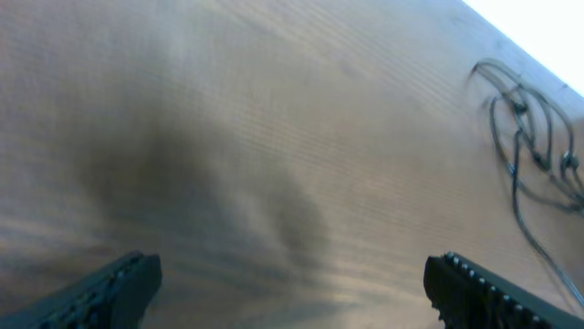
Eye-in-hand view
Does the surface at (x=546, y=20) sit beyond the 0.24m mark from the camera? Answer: yes
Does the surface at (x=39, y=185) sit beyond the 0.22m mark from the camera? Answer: no
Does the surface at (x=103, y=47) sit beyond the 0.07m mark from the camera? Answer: yes
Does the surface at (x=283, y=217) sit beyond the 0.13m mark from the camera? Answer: yes
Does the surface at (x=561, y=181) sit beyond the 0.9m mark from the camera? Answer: no
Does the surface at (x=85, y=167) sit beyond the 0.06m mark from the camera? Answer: yes
